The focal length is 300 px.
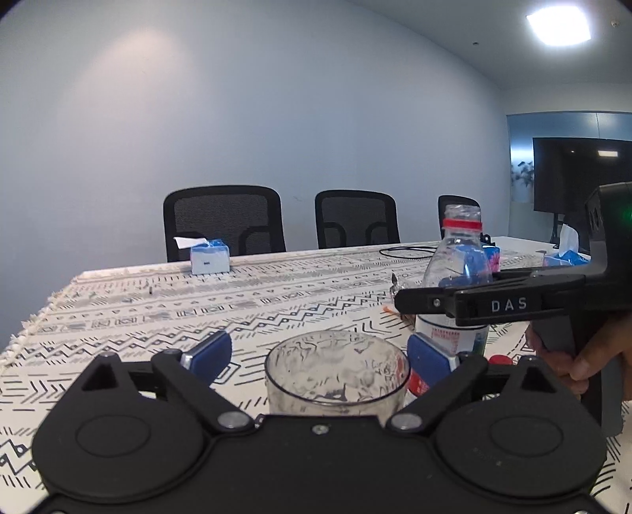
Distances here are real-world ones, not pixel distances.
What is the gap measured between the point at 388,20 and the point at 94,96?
7.792ft

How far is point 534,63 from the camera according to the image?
6.577 feet

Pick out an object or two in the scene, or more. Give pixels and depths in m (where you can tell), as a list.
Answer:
- glass cup [337, 376]
- tablecloth [158, 308]: 0.441 m

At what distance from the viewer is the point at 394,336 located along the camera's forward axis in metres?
0.368

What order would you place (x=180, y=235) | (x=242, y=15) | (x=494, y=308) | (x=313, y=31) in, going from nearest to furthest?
(x=494, y=308) → (x=180, y=235) → (x=242, y=15) → (x=313, y=31)

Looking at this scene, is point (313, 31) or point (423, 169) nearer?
point (313, 31)

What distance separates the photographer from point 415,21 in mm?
1928

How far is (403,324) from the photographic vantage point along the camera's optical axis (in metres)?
0.401

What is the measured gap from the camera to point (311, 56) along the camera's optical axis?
5.434 feet

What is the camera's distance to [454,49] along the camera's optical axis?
7.387ft

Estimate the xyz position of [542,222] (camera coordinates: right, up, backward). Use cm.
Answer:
(266.8, 50.4, -280.6)

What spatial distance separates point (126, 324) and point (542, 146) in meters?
3.835

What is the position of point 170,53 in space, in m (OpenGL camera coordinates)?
(-0.883, 1.231, -1.227)

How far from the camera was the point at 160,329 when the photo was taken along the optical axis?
365mm

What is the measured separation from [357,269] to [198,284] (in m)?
0.394

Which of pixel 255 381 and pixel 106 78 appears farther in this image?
pixel 106 78

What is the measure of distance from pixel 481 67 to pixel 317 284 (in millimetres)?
3495

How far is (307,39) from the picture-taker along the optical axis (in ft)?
5.307
